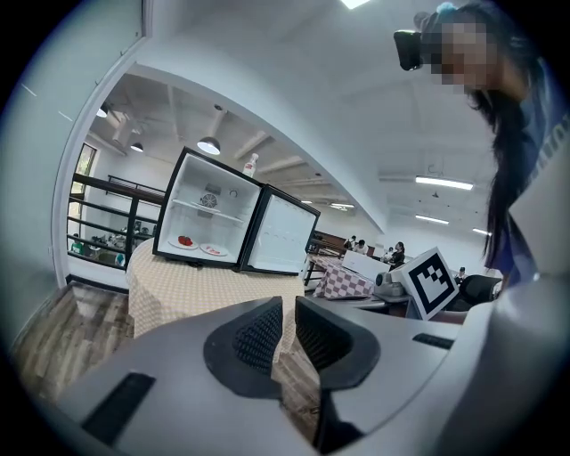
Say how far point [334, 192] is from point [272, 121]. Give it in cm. Roughly 370.3 cm in a straight line.
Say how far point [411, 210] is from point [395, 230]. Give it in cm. Roughly 94.9 cm in a straight line.
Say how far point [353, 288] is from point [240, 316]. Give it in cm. Roughly 164.8 cm in a straight line.
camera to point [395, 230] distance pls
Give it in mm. 4402 mm from the camera.
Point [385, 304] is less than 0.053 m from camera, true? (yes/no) No.
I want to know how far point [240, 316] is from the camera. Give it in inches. 2.8 in, roughly.
